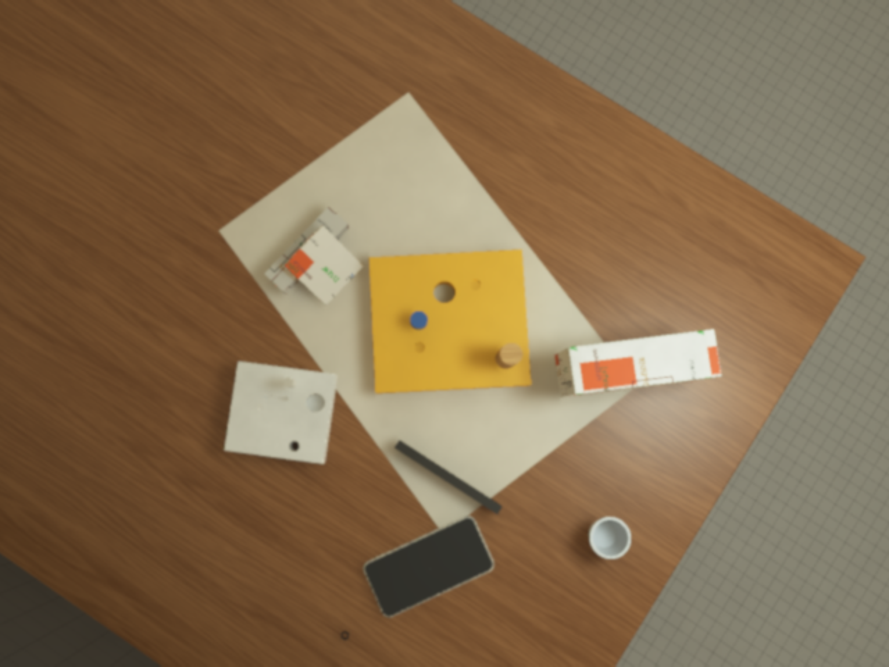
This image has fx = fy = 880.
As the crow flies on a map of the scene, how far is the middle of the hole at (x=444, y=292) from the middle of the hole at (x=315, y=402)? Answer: 21.8 cm
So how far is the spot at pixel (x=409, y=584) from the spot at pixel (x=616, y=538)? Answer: 27.0 cm
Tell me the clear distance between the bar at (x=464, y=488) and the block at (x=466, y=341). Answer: 6.1 cm
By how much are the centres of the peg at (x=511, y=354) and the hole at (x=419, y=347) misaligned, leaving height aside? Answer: 11.1 cm
